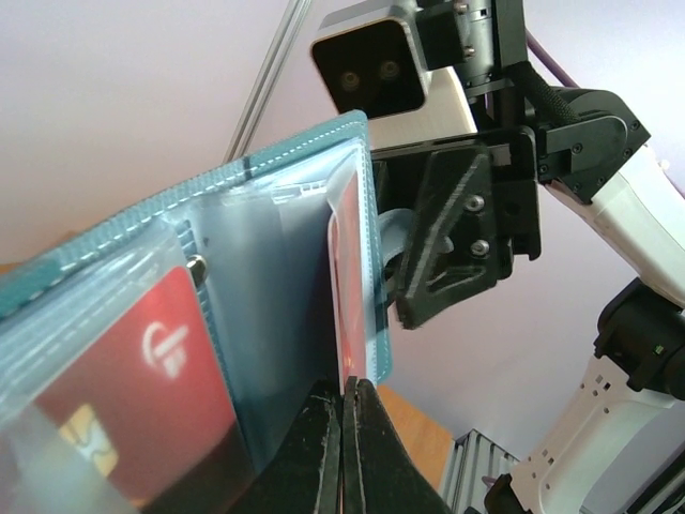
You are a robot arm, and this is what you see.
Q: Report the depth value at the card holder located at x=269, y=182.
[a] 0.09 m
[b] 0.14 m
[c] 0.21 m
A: a
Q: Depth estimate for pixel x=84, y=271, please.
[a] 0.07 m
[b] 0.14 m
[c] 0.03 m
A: a
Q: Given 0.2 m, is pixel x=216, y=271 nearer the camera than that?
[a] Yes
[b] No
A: a
